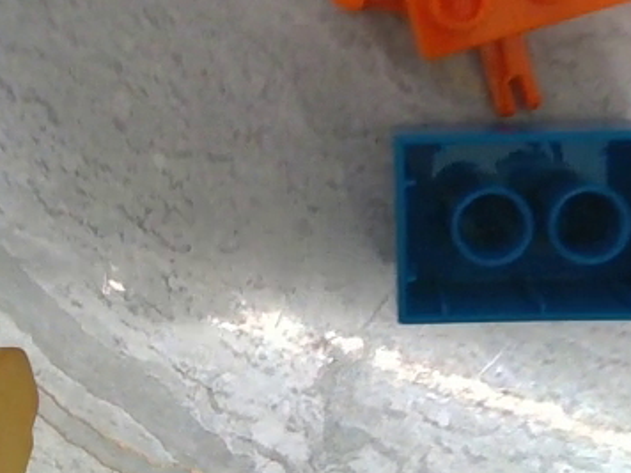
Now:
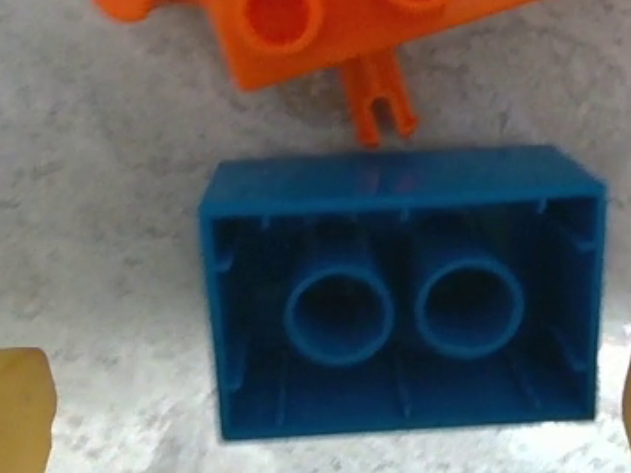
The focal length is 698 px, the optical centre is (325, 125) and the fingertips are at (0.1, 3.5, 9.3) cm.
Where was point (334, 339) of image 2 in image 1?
[485, 248]
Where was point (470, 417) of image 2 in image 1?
[590, 314]
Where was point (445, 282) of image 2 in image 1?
[571, 203]
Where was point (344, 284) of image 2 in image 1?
[496, 203]
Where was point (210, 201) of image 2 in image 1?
[400, 133]
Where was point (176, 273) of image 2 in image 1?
[347, 219]
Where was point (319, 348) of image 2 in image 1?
[476, 253]
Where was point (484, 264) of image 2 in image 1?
[601, 190]
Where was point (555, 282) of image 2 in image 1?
out of view
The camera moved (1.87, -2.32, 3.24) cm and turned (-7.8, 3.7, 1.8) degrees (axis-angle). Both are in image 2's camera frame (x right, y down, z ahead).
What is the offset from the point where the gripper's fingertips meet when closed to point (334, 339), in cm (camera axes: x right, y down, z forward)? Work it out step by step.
Same point in image 1: (485, 248)
Lens distortion: small
Corrected for the turn = (485, 248) rotated by (7.8, -3.7, -1.8) degrees = (438, 147)
Shift in y = 147 − 339 = -192 px
Pixels from centre = 147 − 125 = 22 px
Depth = (focal length × move down − pixels from centre × move ahead) / shift = (698 × (-2.32) − 22 × 3.24) / (-192) = (-1619.36 − 71.28) / (-192) = -1690.64 / (-192) = 8.8 cm
Right of the camera = (x − centre x) × depth / focal length = (334 − 325) × 8.8 / 698 = 0.1 cm
Down from the camera = (y − centre y) × depth / focal length = (339 − 125) × 8.8 / 698 = 2.7 cm
Offset = (right, down, depth) − fingertips = (0.1, 2.7, 8.8) − (0.1, 3.5, 9.3) = (0.0, -0.8, -0.5) cm
Between the fingers? yes
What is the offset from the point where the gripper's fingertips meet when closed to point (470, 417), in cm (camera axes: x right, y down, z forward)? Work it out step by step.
Same point in image 1: (590, 314)
Lens distortion: small
Corrected for the turn = (590, 314) rotated by (7.8, -3.7, -1.8) degrees = (538, 205)
Shift in y = 205 − 417 = -212 px
Pixels from centre = 205 − 125 = 80 px
Depth = (focal length × move down − pixels from centre × move ahead) / shift = (698 × (-2.32) − 80 × 3.24) / (-212) = (-1619.36 − 259.2) / (-212) = -1878.56 / (-212) = 8.9 cm
Right of the camera = (x − centre x) × depth / focal length = (470 − 325) × 8.9 / 698 = 1.8 cm
Down from the camera = (y − centre y) × depth / focal length = (417 − 125) × 8.9 / 698 = 3.7 cm
Offset = (right, down, depth) − fingertips = (1.8, 3.7, 8.9) − (0.1, 3.5, 9.3) = (1.7, 0.2, -0.4) cm
Between the fingers? yes
